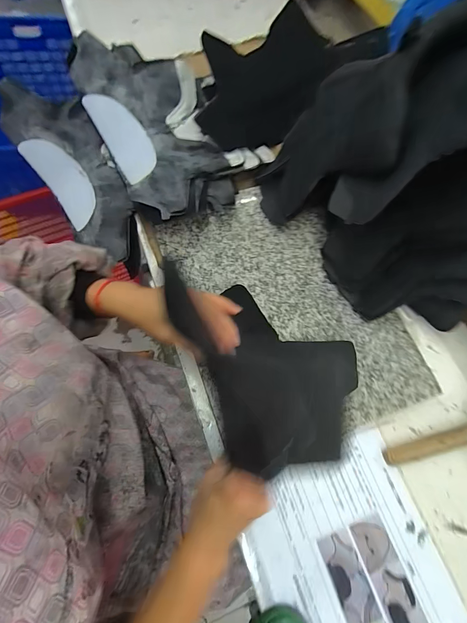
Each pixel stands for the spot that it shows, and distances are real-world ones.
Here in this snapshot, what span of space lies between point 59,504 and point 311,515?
27.8 centimetres

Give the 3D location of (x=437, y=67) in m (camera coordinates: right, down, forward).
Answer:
(0.207, -0.248, 0.318)

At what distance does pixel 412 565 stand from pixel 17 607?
0.397 meters

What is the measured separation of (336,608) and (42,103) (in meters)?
0.828

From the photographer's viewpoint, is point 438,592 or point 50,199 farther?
point 50,199

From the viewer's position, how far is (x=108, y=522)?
1.136 feet

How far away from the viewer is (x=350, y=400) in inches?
15.52

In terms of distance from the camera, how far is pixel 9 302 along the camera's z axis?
0.248 meters

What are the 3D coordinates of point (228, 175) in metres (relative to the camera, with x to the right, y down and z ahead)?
(-0.008, -0.219, 0.504)

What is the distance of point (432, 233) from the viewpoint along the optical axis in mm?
367

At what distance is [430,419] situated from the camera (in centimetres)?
42.4

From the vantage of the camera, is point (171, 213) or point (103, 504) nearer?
point (103, 504)

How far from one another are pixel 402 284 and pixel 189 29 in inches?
30.83

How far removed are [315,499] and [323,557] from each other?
0.191ft

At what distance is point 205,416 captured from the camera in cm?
40.7

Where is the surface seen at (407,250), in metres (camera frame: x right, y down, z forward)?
(0.225, -0.079, 0.405)

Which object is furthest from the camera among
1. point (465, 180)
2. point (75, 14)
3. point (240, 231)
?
point (75, 14)

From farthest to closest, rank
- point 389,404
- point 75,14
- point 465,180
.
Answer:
point 75,14 > point 389,404 > point 465,180

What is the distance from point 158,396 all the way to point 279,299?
241 millimetres

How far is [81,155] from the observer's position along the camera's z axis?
21.16 inches

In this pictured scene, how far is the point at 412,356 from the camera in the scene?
0.432 meters

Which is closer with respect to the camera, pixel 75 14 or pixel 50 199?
pixel 75 14

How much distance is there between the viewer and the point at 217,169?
492 millimetres
